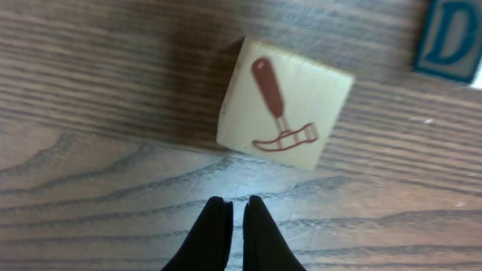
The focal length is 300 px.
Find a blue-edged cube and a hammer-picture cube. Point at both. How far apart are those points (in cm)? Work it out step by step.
Blue-edged cube: at (467, 50), depth ≈ 8.1 cm
Hammer-picture cube: at (288, 90), depth ≈ 8.5 cm
Gap across the image ≈ 5.1 cm
Depth gap = 8.5 − 8.1 = 0.4 cm
Total distance = √(gap across the image² + depth gap²) = √(5.1² + 0.4²) = 5.1 cm
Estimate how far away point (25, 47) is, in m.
0.105
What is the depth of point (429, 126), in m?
0.112
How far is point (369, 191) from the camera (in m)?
0.120
